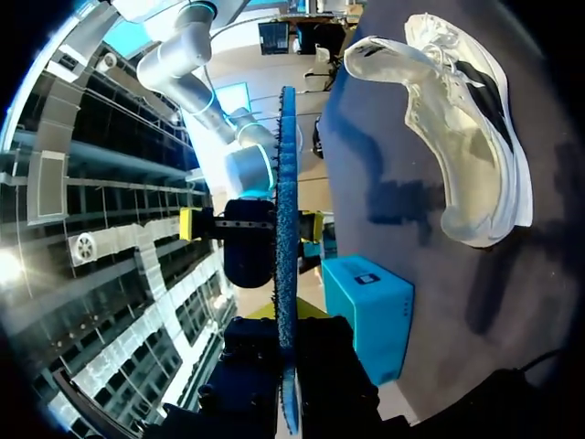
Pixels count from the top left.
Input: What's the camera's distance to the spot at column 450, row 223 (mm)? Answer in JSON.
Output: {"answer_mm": 117}
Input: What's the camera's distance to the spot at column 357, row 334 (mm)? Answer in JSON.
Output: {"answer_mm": 325}
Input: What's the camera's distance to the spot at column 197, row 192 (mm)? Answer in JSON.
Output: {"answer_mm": 6735}
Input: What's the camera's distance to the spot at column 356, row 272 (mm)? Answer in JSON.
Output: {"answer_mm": 492}
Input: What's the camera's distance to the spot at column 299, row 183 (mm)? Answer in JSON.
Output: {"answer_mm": 2322}
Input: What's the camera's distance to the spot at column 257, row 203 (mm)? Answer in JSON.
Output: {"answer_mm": 248}
